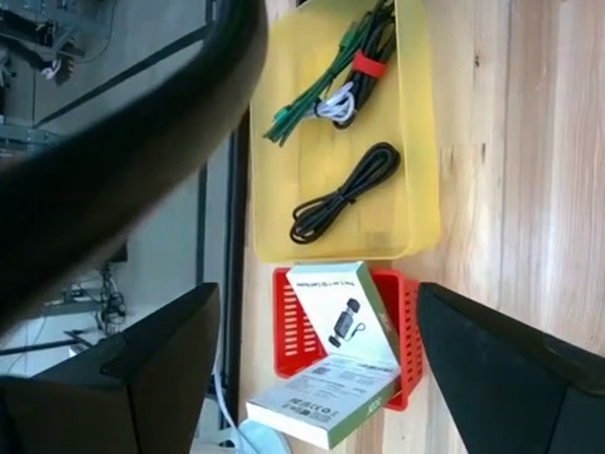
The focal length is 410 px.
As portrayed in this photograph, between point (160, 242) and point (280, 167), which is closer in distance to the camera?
point (280, 167)

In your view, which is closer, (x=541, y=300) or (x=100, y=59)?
(x=541, y=300)

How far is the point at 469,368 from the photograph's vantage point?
8.3 centimetres

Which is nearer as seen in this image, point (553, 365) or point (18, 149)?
point (553, 365)

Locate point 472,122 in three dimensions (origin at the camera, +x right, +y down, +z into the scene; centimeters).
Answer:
(14.3, -8.8, 35.3)

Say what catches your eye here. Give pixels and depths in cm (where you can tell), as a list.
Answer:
- yellow tray [414,150]: 33.3 cm
- red basket [284,331]: 43.1 cm
- green cord [318,93]

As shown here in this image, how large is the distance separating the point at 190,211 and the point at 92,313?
141.1 cm

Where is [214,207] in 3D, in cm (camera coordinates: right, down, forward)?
(-44.9, -9.9, 206.6)

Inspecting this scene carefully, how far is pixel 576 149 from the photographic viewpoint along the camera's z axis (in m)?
0.30

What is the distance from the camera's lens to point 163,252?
7.953 feet

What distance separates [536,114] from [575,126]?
1.14 inches

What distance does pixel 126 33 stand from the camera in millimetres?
2814

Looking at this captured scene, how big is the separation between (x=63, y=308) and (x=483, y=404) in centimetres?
318.5

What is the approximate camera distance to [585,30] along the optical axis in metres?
0.30

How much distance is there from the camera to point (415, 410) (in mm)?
378

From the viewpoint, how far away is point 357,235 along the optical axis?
0.43 metres

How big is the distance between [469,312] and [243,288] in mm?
482

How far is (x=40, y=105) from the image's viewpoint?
417.4 centimetres
